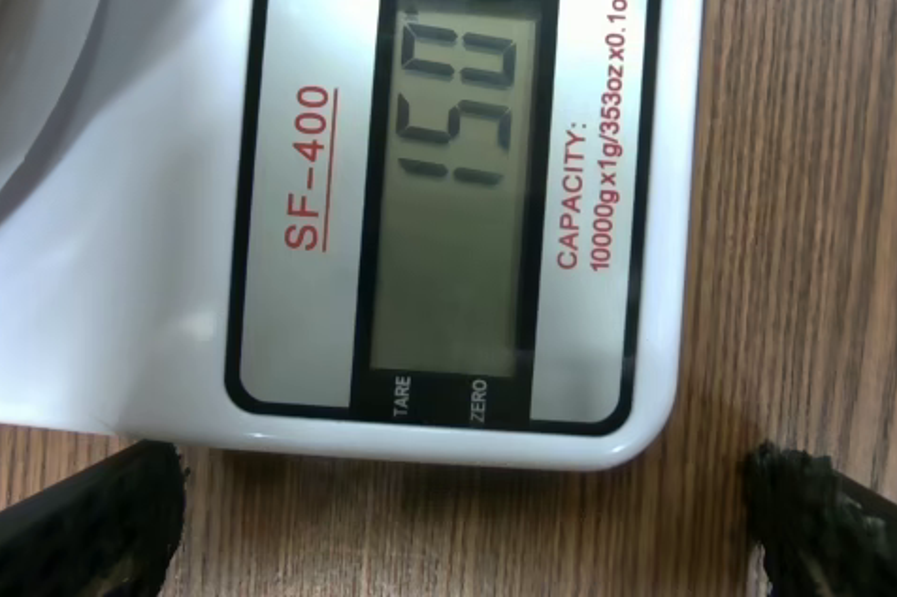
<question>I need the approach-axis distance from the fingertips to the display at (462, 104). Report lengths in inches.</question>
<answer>Roughly 0.6 in</answer>
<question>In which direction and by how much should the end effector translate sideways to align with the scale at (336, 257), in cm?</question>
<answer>Left by 1.9 cm</answer>
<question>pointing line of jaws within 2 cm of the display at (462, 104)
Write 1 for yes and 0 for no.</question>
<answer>0</answer>
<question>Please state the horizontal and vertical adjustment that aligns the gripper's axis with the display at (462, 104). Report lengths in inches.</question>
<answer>Left by 0.1 in, up by 2.1 in</answer>
